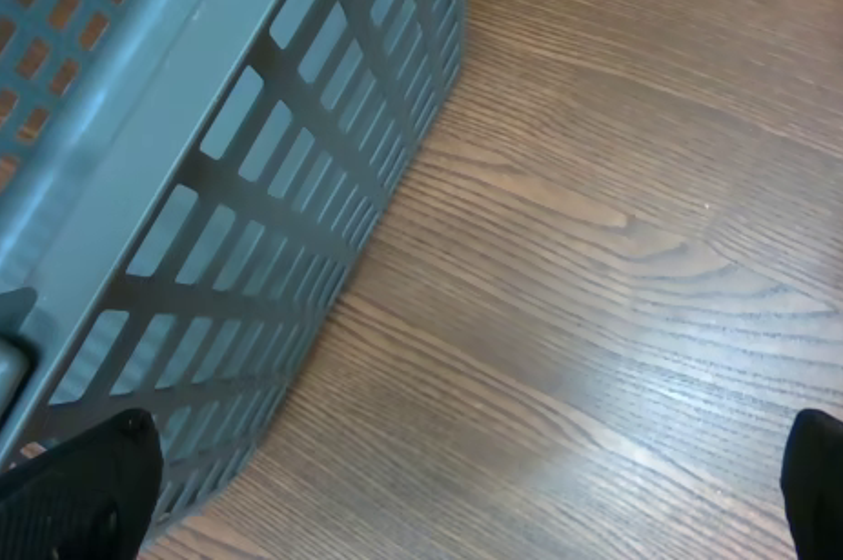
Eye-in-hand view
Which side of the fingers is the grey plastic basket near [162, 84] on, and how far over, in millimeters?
left: 65 mm
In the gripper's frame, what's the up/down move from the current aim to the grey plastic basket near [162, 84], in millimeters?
up: 45 mm
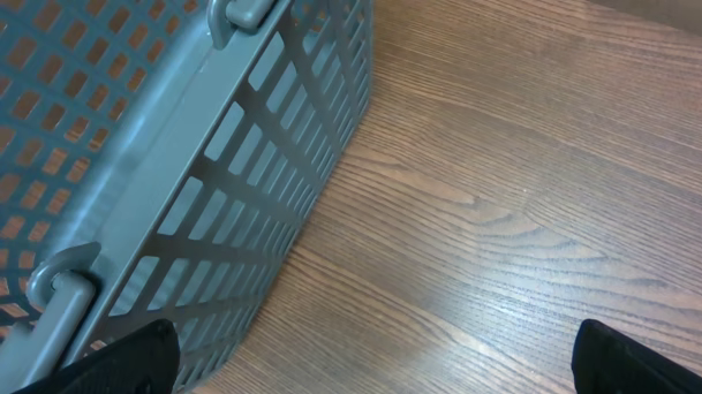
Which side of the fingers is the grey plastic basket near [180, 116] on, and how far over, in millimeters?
left: 65 mm
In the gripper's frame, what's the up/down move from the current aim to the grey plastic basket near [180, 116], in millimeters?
up: 44 mm
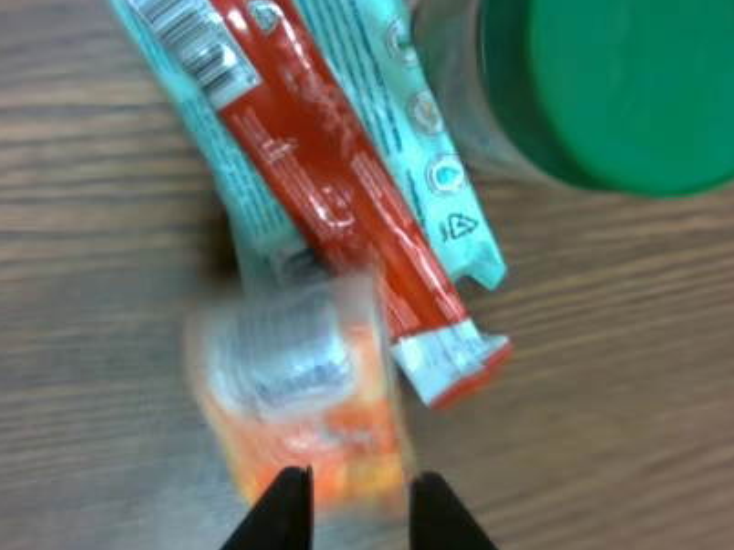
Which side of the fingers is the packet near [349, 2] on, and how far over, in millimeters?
left: 5 mm
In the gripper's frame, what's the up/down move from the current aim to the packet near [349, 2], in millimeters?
up: 73 mm
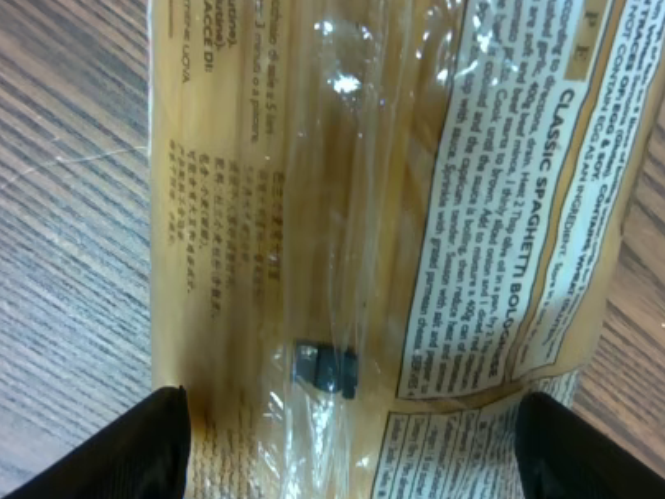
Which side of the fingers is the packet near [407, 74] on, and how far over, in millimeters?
right: 7 mm
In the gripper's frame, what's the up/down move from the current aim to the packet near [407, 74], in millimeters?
up: 59 mm
